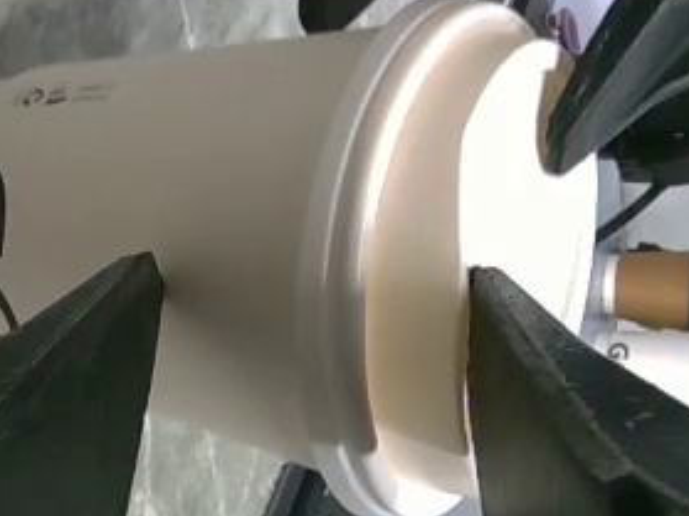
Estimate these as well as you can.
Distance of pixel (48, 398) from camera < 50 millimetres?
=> no
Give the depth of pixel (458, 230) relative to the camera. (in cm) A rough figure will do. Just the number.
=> 14
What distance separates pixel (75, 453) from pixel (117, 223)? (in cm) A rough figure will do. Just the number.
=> 6
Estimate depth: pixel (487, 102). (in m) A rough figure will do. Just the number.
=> 0.14
